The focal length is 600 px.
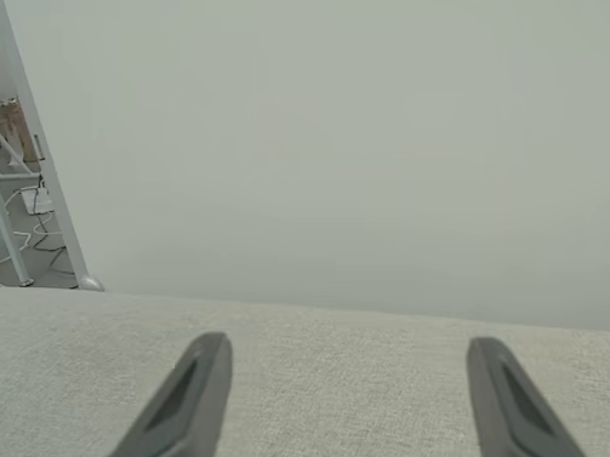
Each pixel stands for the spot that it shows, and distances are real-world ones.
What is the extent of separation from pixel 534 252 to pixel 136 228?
0.519 meters

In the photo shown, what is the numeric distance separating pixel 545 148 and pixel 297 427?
385 mm

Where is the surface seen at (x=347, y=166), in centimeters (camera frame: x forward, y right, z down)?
(66.4, 4.6, -6.6)

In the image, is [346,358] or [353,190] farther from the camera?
[353,190]

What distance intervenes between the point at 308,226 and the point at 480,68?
0.260 metres

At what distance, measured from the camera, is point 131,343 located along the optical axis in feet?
1.466

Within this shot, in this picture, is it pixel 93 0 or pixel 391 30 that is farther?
pixel 93 0

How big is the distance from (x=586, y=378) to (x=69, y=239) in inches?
29.85

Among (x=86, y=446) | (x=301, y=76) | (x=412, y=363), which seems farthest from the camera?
(x=301, y=76)

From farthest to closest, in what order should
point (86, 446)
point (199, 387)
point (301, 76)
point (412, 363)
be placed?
point (301, 76) > point (412, 363) > point (86, 446) > point (199, 387)

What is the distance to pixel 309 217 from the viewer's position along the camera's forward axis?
0.708 m

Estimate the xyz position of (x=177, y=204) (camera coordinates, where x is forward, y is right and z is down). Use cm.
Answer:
(78.4, -16.4, -3.0)

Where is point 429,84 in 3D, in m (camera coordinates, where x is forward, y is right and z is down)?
(0.593, 0.121, -0.139)

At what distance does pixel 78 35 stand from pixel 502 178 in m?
0.524

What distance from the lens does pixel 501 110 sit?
0.573 meters

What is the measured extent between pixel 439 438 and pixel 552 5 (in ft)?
1.312

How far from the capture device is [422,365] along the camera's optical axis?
0.379 m

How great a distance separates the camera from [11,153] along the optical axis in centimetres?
286.6

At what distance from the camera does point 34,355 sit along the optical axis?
0.444m

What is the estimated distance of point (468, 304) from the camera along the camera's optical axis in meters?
0.659

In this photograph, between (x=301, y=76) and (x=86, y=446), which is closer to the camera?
(x=86, y=446)

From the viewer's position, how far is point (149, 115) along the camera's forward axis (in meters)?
0.749

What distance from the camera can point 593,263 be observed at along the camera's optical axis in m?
0.588
